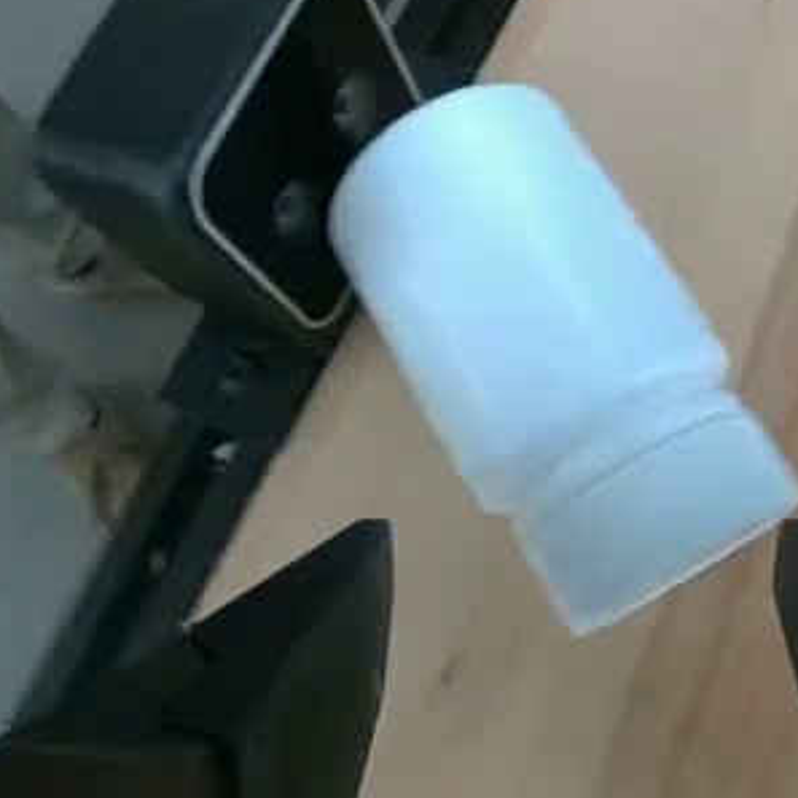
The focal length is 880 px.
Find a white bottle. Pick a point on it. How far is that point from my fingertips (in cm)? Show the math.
Where the fingertips would meet: pixel (606, 567), depth ≈ 10.9 cm
White bottle: pixel (546, 331), depth ≈ 11.2 cm
Forward = object depth - fingertip depth = 11.2 - 10.9 = 0.3 cm
Right of the fingertips ≈ -0.7 cm
Down from the fingertips ≈ -3.0 cm
Distance = sqrt(forward^2 + right^2 + down^2) = sqrt(0.3^2 + (-0.7)^2 + (-3.0)^2) = 3.1 cm
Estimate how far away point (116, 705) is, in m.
0.063
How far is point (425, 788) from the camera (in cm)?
13.2
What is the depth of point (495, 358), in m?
0.114
